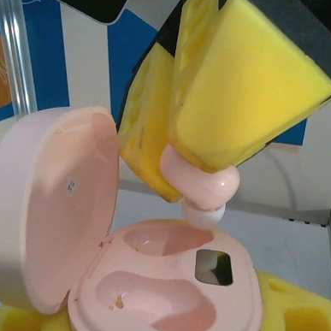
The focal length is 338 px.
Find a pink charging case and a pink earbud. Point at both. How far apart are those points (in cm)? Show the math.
Pink charging case: pixel (171, 306), depth ~ 7.4 cm
Pink earbud: pixel (204, 191), depth ~ 8.1 cm
Gap across the image ~ 2.6 cm
Depth gap = 8.1 - 7.4 = 0.7 cm
Total distance = sqrt(gap across the image**2 + depth gap**2) = sqrt(2.6**2 + 0.7**2) = 2.7 cm
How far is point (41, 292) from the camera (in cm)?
6.5
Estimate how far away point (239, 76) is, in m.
0.07
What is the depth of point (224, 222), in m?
0.63
